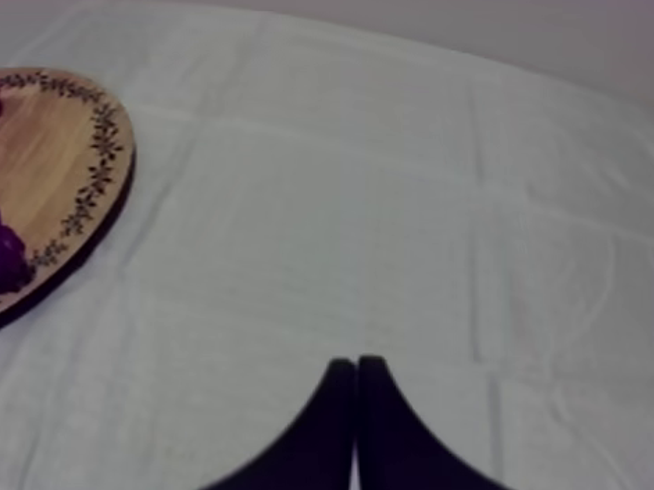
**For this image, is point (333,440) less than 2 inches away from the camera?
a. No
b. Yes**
a

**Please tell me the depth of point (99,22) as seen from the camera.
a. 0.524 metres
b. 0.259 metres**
a

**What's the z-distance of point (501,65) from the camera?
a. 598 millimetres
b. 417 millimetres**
a

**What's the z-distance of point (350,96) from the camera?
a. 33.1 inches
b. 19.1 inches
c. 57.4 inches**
b

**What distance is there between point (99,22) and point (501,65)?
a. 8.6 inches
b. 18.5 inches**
b

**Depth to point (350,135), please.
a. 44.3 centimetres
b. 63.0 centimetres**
a

